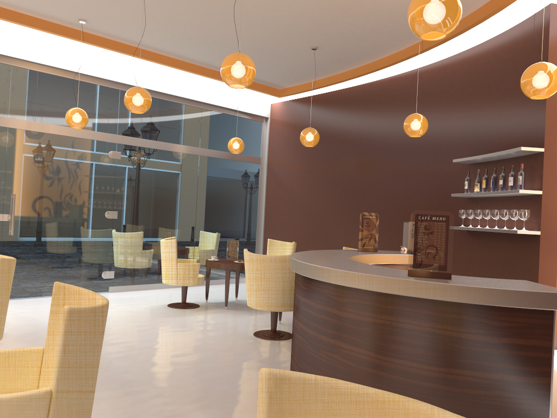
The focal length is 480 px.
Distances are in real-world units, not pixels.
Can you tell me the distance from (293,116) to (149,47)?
3.21 metres

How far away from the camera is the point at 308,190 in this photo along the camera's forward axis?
936 centimetres

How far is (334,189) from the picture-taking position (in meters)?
8.84

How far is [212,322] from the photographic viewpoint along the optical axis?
6.28 m

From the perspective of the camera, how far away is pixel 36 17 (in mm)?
6673

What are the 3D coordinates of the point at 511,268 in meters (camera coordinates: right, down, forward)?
(2.65, 0.68, 5.48)

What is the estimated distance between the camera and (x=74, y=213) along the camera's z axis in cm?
763

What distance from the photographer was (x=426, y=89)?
722 centimetres

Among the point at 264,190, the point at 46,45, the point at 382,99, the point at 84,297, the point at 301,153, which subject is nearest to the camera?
the point at 84,297

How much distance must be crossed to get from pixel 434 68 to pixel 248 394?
17.8 feet

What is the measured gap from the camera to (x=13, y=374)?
247 cm

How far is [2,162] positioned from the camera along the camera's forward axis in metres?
6.92

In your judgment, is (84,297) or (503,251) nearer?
(84,297)

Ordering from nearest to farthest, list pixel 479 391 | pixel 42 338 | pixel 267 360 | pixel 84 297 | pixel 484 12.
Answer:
pixel 84 297 < pixel 479 391 < pixel 267 360 < pixel 42 338 < pixel 484 12

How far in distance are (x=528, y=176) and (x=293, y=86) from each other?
17.5 feet

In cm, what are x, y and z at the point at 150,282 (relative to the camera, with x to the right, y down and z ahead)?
(-227, 131, 857)

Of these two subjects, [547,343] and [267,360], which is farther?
[267,360]

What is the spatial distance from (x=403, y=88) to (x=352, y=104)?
3.81ft

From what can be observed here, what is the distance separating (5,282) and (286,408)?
3170 millimetres

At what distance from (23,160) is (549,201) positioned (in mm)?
6931

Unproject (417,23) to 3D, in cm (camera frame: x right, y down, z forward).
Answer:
(78, -104, 270)

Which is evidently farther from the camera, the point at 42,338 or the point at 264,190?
the point at 264,190

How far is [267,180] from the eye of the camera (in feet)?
33.6
